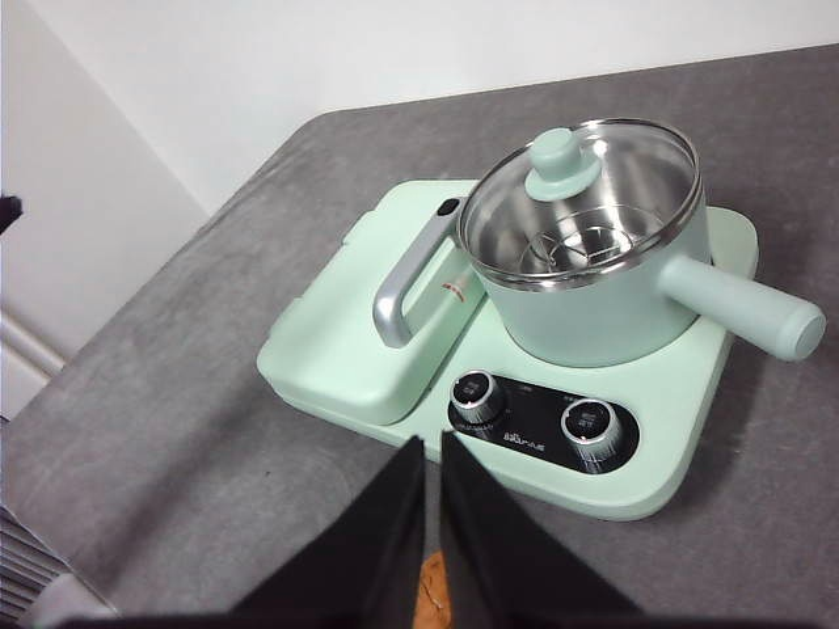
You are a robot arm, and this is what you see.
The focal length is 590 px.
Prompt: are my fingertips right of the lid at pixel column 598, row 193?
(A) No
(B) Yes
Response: A

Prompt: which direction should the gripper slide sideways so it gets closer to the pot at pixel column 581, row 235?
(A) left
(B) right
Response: B

